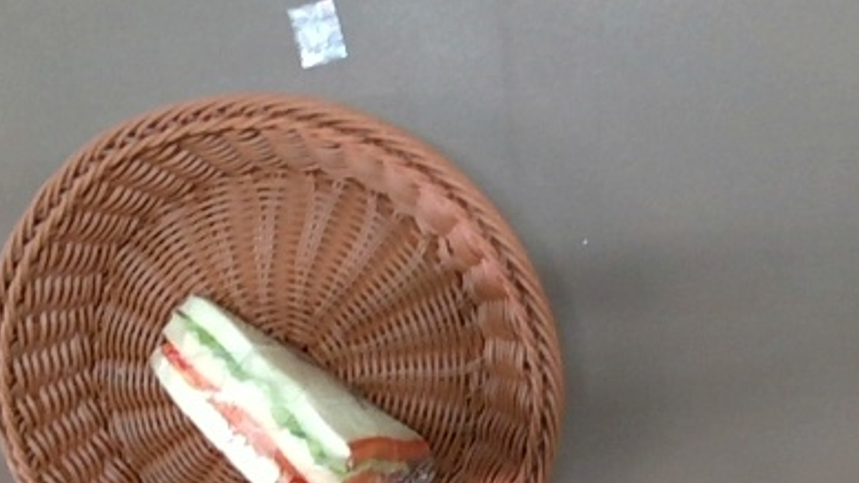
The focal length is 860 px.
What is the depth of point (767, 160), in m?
0.44
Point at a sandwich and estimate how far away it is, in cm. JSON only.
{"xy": [313, 448], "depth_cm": 40.1}
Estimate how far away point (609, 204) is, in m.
0.45
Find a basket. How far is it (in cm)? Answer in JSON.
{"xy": [313, 218], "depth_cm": 45.0}
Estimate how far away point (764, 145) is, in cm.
43.9
